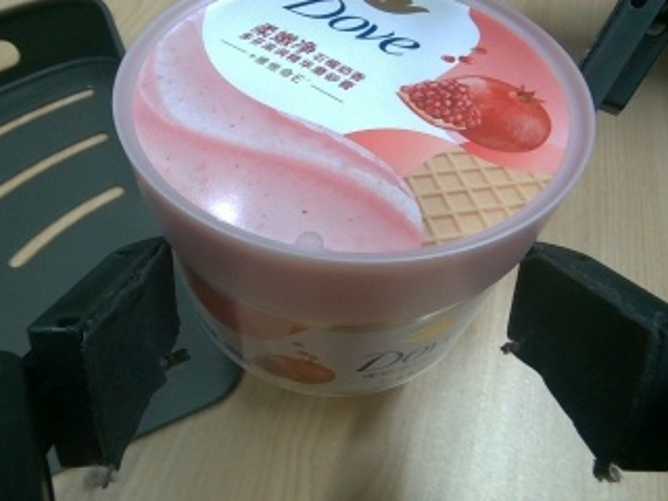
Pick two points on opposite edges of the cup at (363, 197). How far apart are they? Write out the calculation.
Real size ≈ 6.6 cm
Endpoints: (145, 197), (564, 197)
Size in pixels = 564 - 145 = 419 px
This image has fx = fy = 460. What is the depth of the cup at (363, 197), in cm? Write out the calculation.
Distance from the camera = focal length * real size / size in pixels = 460 * 6.6 / 419 = 7.2 cm
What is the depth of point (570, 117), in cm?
7.9
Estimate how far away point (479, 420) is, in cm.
15.0
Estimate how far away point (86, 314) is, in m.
0.07
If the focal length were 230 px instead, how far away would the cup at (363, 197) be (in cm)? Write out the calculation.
Distance from the camera = focal length * real size / size in pixels = 230 * 6.6 / 419 = 3.6 cm
